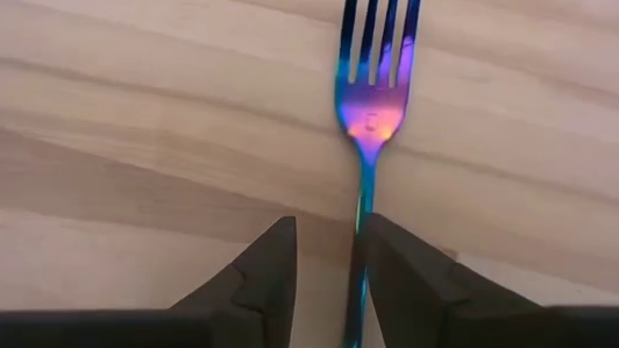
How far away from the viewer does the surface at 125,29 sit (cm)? Estimated at 13.1 cm.
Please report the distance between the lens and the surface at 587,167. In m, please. 0.122 m.
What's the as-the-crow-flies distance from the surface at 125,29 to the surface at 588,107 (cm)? Around 15.9 cm, point to point.
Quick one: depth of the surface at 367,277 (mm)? The depth is 111 mm.
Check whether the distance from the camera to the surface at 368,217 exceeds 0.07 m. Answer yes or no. Yes.
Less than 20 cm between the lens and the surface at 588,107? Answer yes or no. Yes.
